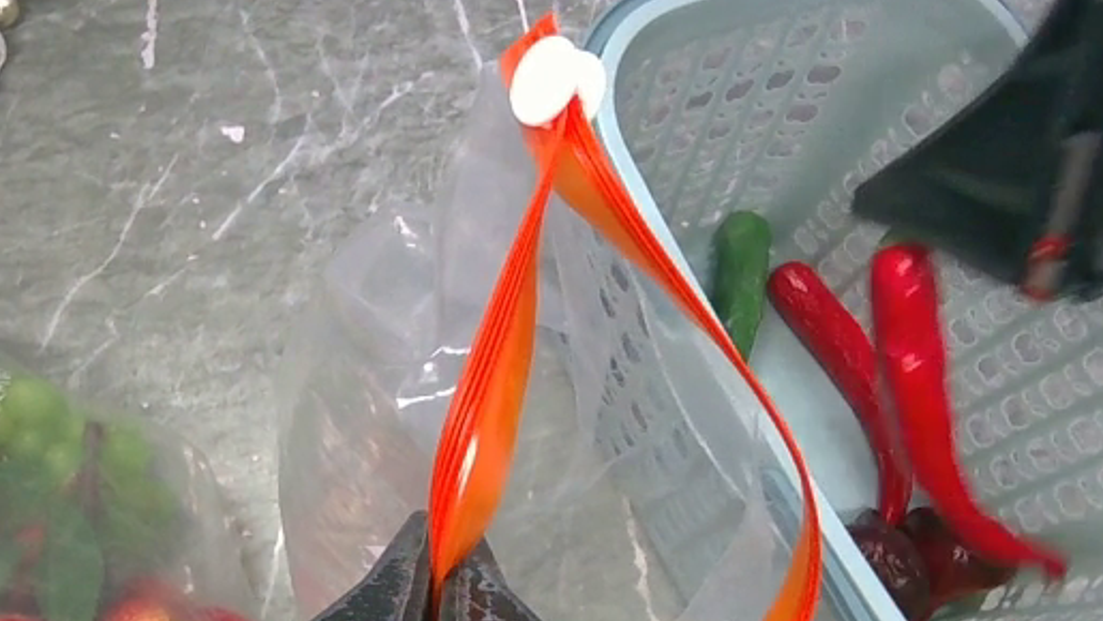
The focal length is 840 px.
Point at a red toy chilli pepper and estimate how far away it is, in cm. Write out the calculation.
Pixel: (823, 324)
Endpoints: (791, 262), (909, 497)
Size in pixels = √((909 − 791)² + (497 − 262)²) = 263 px
Real size ≈ 13.7 cm
Depth = focal length × real size / size in pixels = 840 × 13.7 / 263 = 43.8 cm
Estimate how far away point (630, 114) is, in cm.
33.4
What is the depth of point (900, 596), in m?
0.367
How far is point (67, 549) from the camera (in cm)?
29.3
